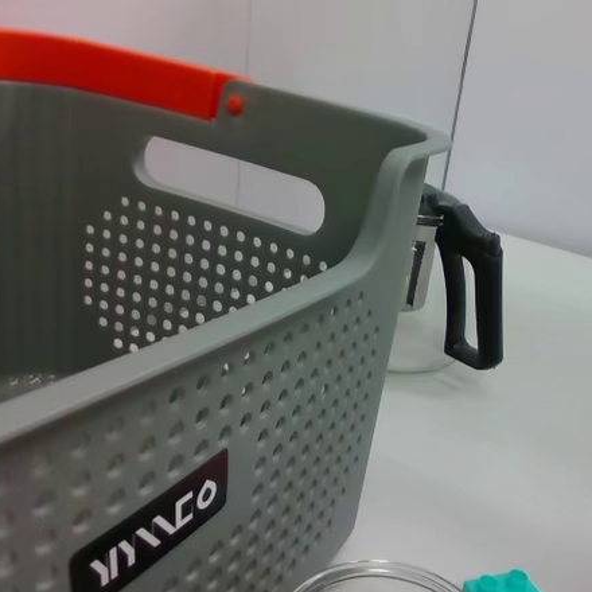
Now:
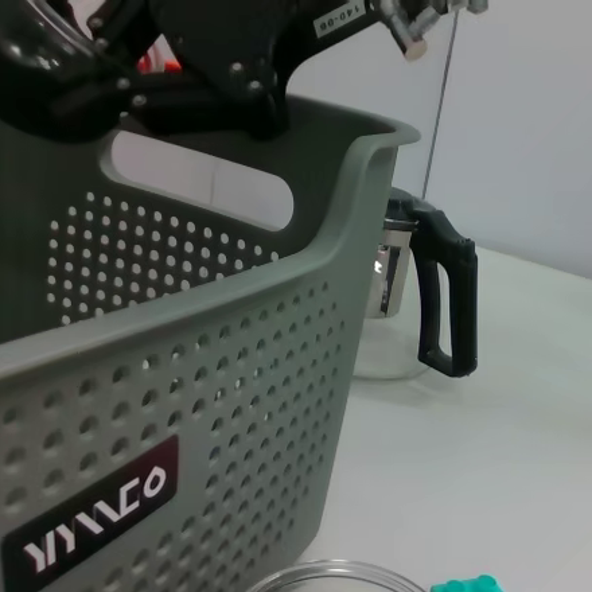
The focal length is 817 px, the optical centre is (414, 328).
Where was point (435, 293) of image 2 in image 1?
[460, 286]
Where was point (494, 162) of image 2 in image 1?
[515, 147]
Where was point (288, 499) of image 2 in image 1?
[327, 500]
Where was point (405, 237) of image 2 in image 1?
[431, 232]
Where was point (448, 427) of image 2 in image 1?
[476, 419]
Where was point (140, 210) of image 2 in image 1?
[174, 214]
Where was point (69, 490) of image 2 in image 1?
[130, 507]
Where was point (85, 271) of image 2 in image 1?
[121, 274]
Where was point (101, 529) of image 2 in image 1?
[159, 542]
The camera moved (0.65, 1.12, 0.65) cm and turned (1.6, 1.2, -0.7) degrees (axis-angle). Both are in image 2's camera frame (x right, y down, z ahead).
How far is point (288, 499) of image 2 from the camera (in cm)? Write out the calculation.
In image 1: (327, 500)
Lens distortion: small
Corrected for the turn = (327, 500) rotated by (-1.6, -1.2, 0.7) degrees = (307, 523)
Parallax in y = 523 - 499 = 24 px
Pixels from centre = 523 - 328 = 195 px
Depth = (focal length * move down - pixels from centre * move ahead) / parallax = (817 * 1.12 - 195 * 0.65) / 24 = (915.04 - 126.75) / 24 = 788.29 / 24 = 32.8 cm
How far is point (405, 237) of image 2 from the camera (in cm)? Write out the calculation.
In image 1: (431, 232)
Lens distortion: small
Corrected for the turn = (431, 232) rotated by (-1.6, -1.2, 0.7) degrees = (415, 255)
Parallax in y = 255 - 237 = 18 px
Pixels from centre = 255 - 328 = -73 px
Depth = (focal length * move down - pixels from centre * move ahead) / parallax = (817 * 1.12 - (-73) * 0.65) / 18 = (915.04 - (-47.45)) / 18 = 962.49 / 18 = 53.5 cm
